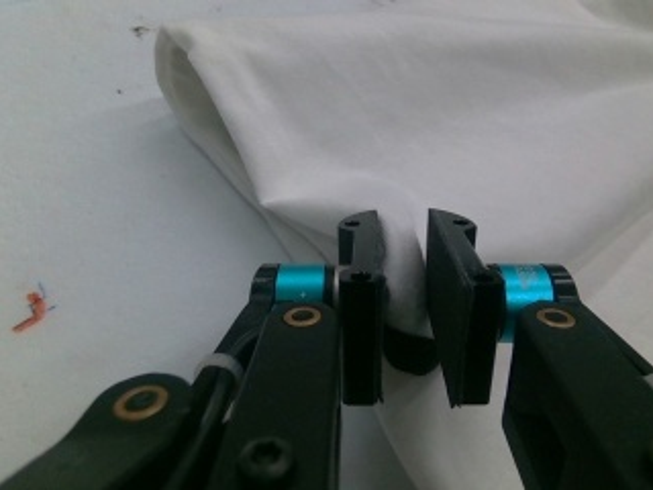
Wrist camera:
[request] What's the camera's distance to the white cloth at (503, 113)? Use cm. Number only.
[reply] 18.6
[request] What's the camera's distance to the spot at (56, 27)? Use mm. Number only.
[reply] 196
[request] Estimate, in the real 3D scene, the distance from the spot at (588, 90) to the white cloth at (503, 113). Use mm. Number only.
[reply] 53
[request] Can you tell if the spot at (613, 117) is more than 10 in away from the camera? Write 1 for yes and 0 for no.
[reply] 0
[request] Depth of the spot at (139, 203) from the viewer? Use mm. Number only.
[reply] 148
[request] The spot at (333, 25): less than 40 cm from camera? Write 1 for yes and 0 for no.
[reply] 1
